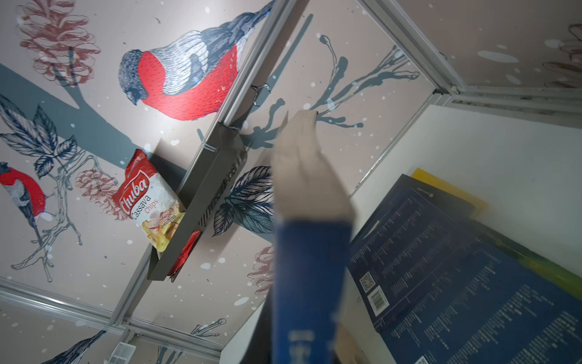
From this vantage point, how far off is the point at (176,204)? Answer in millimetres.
499 mm
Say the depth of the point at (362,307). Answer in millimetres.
408 mm
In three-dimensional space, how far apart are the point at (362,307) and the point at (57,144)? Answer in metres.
0.836 m
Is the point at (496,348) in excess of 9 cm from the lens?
Yes
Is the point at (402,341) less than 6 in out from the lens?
No
